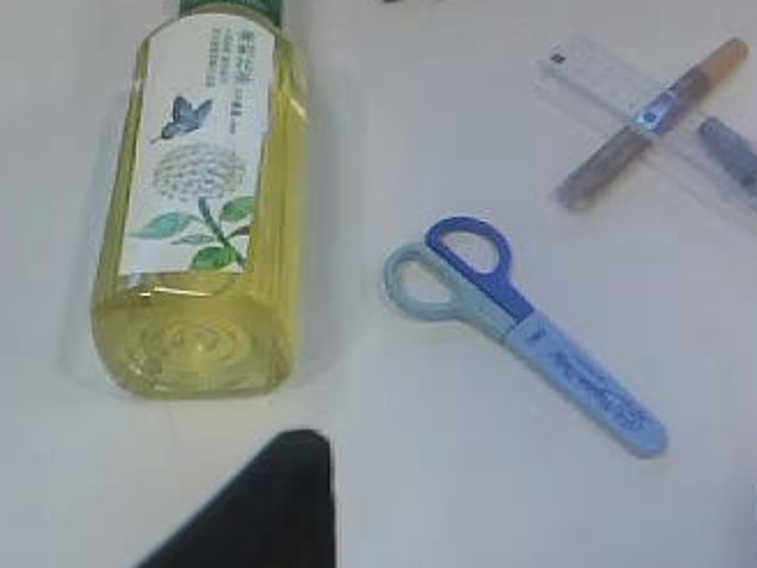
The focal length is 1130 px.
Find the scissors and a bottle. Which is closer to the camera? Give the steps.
Scissors: pixel (488, 301), depth ≈ 42.1 cm
Bottle: pixel (195, 303), depth ≈ 34.4 cm
Depths: 34.4 < 42.1
Closer to the camera: bottle
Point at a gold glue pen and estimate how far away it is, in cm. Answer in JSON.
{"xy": [665, 111], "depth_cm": 49.4}
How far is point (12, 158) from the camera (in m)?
0.445
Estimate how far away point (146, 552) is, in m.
0.353
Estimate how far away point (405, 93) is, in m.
0.493
